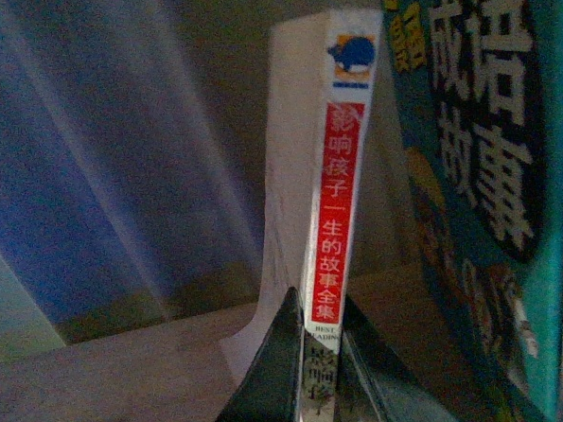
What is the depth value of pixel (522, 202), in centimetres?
about 10.9 centimetres

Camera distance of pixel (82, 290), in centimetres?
about 47.7 centimetres

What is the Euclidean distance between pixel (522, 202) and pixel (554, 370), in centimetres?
about 5.5 centimetres

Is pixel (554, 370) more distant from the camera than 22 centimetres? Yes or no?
no

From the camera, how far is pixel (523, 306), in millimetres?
about 124 millimetres

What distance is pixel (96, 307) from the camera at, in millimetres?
about 486 millimetres

